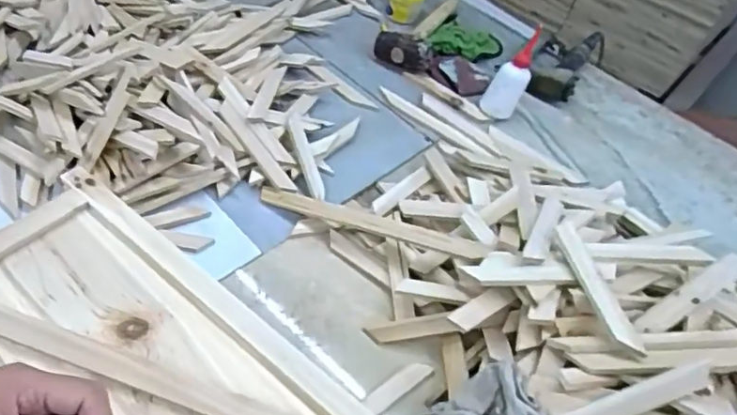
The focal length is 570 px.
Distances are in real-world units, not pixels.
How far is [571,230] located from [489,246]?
10.7cm

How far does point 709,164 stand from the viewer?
1142mm

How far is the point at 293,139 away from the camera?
3.196 feet

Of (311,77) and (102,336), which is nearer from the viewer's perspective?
(102,336)

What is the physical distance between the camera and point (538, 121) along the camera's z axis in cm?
112.9

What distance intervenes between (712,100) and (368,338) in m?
2.028

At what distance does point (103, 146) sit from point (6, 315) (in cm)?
42.8

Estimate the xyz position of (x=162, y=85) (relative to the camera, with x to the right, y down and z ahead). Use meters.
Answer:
(-0.337, -0.198, 0.892)

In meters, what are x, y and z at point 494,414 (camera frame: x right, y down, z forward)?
(0.137, 0.234, 0.660)

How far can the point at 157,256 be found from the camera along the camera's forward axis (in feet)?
1.847

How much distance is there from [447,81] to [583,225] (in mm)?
433

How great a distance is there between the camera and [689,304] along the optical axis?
0.730 m

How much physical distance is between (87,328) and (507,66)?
0.827 meters

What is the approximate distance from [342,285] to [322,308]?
0.155 ft

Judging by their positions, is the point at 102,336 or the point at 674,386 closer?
the point at 102,336

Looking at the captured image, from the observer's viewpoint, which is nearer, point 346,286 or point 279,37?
point 346,286

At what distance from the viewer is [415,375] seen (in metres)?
0.768

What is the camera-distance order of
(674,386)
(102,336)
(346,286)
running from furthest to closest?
1. (346,286)
2. (674,386)
3. (102,336)

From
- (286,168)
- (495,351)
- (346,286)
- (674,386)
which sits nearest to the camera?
(674,386)

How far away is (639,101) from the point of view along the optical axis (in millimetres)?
1197

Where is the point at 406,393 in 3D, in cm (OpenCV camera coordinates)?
(4.5, 24.5, 75.0)

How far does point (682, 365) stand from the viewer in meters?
0.657

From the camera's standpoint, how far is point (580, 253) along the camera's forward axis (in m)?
0.782
